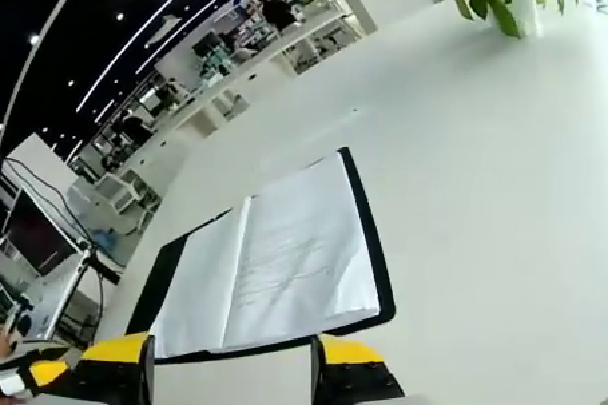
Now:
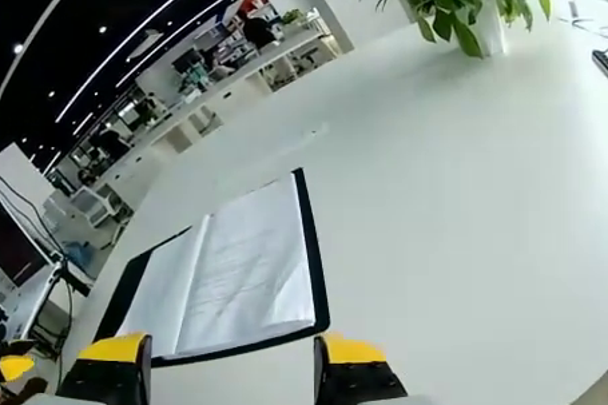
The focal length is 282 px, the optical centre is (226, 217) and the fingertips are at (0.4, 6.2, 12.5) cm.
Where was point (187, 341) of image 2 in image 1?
[237, 333]
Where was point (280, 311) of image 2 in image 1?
[343, 300]
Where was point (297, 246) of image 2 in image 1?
[355, 229]
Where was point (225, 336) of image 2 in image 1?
[281, 327]
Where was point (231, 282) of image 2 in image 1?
[284, 268]
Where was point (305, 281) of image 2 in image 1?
[366, 267]
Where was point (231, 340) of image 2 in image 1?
[289, 331]
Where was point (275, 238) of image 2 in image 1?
[332, 220]
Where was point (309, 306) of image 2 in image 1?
[373, 294]
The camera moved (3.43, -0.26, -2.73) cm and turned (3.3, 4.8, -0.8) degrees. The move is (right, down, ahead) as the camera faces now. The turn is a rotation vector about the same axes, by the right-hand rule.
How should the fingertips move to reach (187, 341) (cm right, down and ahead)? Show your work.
In image 1: (237, 333)
Lens distortion: too large to triangulate
Depth by eye: about 33.4 cm
Right of the camera: about -5.0 cm
Down from the camera: about 15.9 cm
From the fingertips = (right, down, depth) - fingertips = (-5.0, 15.9, 33.4) - (0.4, 6.2, 12.5) = (-5.4, 9.7, 20.9) cm
Between the fingers? no
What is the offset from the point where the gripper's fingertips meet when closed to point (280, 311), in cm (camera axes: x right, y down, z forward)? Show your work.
In image 1: (343, 300)
Lens distortion: too large to triangulate
Depth by eye: about 27.1 cm
Right of the camera: about 5.4 cm
Down from the camera: about 9.6 cm
From the fingertips = (right, down, depth) - fingertips = (5.4, 9.6, 27.1) - (0.4, 6.2, 12.5) = (5.0, 3.4, 14.6) cm
Between the fingers? no
